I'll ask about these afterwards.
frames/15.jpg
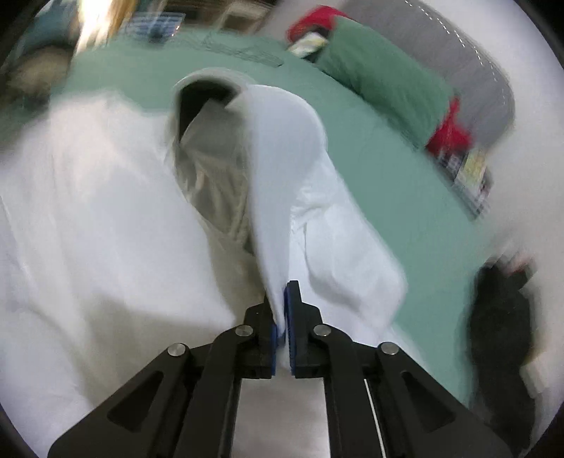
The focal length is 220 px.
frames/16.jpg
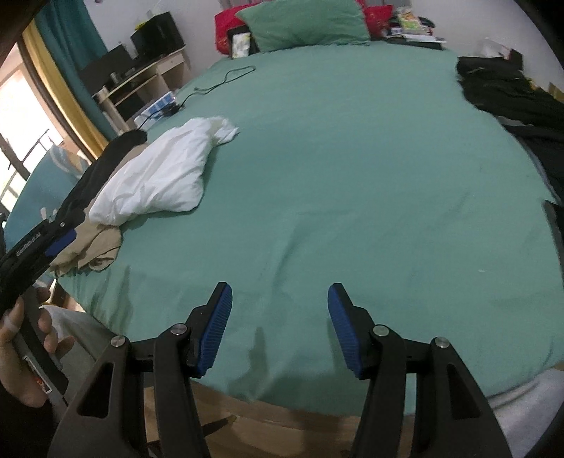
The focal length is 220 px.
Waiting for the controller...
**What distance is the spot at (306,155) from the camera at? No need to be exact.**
Around 0.30 meters

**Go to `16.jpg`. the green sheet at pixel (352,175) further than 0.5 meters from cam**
No

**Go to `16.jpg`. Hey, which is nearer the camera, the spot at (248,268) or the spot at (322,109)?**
The spot at (248,268)

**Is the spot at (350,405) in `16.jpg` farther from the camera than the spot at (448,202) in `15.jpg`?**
No

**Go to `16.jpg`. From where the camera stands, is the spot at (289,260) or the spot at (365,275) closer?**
The spot at (365,275)

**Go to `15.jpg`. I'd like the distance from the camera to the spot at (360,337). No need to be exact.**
Around 0.14 meters

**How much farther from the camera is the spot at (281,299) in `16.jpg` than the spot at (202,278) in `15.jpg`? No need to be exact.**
0.07 meters

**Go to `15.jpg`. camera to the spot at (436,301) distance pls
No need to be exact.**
Around 0.23 meters

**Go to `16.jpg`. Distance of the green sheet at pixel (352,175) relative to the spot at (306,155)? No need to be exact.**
Around 0.08 meters

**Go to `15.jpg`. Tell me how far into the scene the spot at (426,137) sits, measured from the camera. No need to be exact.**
Around 0.68 meters

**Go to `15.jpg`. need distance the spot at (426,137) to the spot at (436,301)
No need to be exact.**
Around 0.76 meters

